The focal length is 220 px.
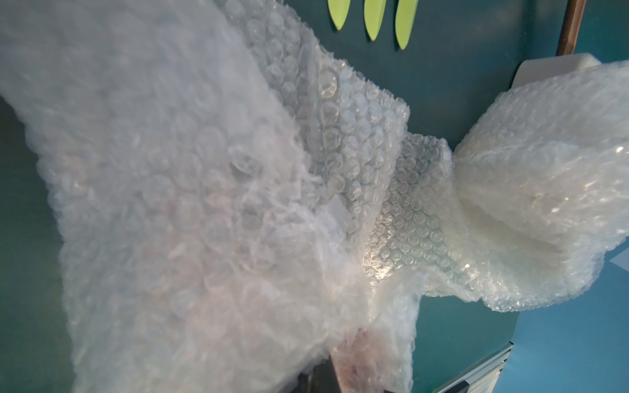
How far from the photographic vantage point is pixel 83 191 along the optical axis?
8.5 cm

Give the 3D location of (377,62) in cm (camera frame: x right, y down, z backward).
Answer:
(4.2, -8.3, -14.1)

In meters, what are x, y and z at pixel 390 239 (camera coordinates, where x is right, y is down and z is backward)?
(0.059, 0.027, -0.164)

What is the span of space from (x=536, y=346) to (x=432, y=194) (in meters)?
0.547

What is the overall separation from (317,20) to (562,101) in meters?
0.171

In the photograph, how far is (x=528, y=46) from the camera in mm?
211

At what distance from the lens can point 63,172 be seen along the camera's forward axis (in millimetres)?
82

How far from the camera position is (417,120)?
0.172m

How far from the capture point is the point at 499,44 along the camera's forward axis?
0.628 ft

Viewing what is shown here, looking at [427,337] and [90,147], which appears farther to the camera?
[427,337]

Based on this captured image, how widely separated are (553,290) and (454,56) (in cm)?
16.8

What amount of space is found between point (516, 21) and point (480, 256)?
0.655 feet

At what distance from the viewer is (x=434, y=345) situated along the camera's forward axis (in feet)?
1.034

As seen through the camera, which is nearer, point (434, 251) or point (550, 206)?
point (550, 206)

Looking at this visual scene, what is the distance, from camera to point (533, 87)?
0.172m

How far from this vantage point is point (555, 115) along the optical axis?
0.146 m

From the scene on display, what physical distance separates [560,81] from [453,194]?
0.110 m

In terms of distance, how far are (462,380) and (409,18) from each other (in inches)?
21.82

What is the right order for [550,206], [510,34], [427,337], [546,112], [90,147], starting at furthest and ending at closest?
[427,337], [510,34], [546,112], [550,206], [90,147]

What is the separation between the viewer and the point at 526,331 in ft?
1.482

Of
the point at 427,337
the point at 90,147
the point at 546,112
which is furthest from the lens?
the point at 427,337

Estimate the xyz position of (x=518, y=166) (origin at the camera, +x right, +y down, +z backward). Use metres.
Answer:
(0.117, -0.019, -0.124)

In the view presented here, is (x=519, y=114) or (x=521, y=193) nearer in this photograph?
(x=521, y=193)
